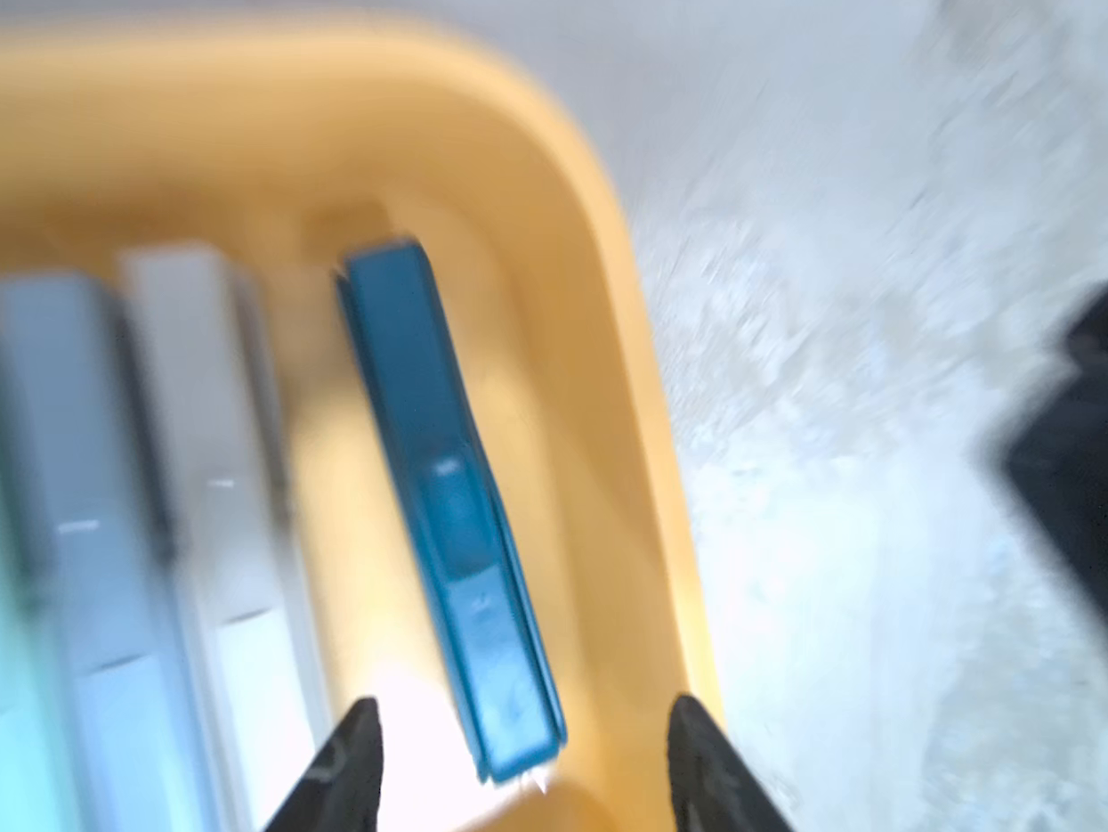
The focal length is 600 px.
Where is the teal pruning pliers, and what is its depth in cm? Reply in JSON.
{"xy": [443, 502], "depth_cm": 16.0}
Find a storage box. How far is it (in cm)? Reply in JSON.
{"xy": [581, 235], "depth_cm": 14.0}
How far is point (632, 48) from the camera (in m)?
0.20
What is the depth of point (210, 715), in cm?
13.6
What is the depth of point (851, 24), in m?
0.23
